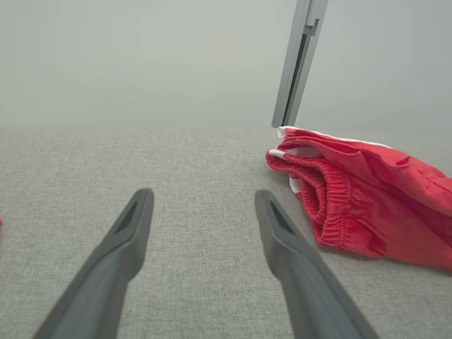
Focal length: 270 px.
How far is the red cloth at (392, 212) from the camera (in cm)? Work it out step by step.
Real size ≈ 7.6 cm
Opposite edges: (384, 256), (405, 153)
Apparent size = sqrt((405 - 384)^2 + (256 - 153)^2) = 105 px
Distance from the camera = focal length * real size / apparent size = 270 * 7.6 / 105 = 19.5 cm
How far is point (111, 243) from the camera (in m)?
0.08
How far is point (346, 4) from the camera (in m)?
0.57
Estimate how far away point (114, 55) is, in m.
0.61
